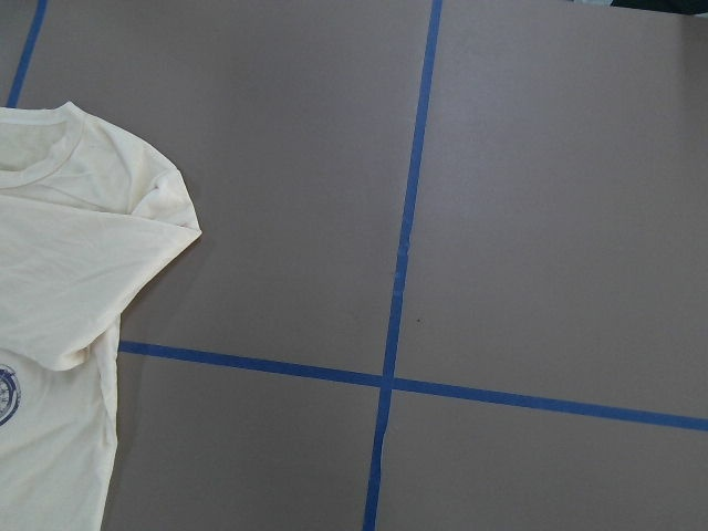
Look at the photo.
nearer of point (664,382) and point (391,50) = point (664,382)
range point (264,144) to point (447,308) (cm) = 23
point (144,260) distance from lens (cm) = 45
point (626,351) depth (from camera) (cm) = 44
